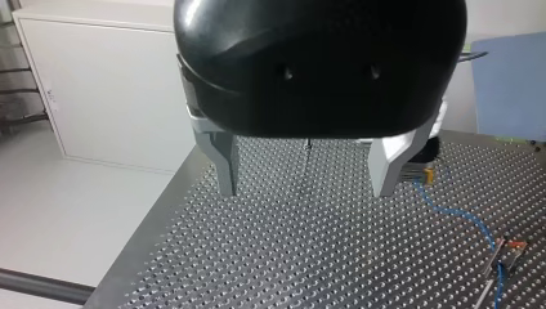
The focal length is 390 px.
<question>Of the spot at pixel (x=457, y=209) and the spot at pixel (x=150, y=122), which is a longer way from the camera?</question>
<answer>the spot at pixel (x=150, y=122)</answer>
<question>Where along the depth axis is the spot at pixel (x=222, y=220), counting from the camera, in centimetres? A rough figure will do.</question>
<answer>70 cm</answer>
<question>Q: distance between the spot at pixel (x=168, y=168) and the spot at pixel (x=457, y=209), in centimetres? A rough figure will do.</question>
<answer>143 cm</answer>
<question>More than 170 cm between the camera and the spot at pixel (x=482, y=28)?</question>
<answer>no</answer>
<question>Camera distance of the spot at pixel (x=168, y=168), in centimetres? A rough figure will do.</question>
<answer>188 cm</answer>
<question>i need the depth for the spot at pixel (x=36, y=112)
(in centimetres) A rough figure will do.</question>
<answer>224 cm</answer>
<question>How far from the spot at pixel (x=222, y=220) is the spot at pixel (x=307, y=204), in centimetres? A rough figure will do.</question>
<answer>16 cm</answer>
<question>Is the spot at pixel (x=307, y=204) in excess of 38 cm from the lens?</question>
<answer>yes</answer>
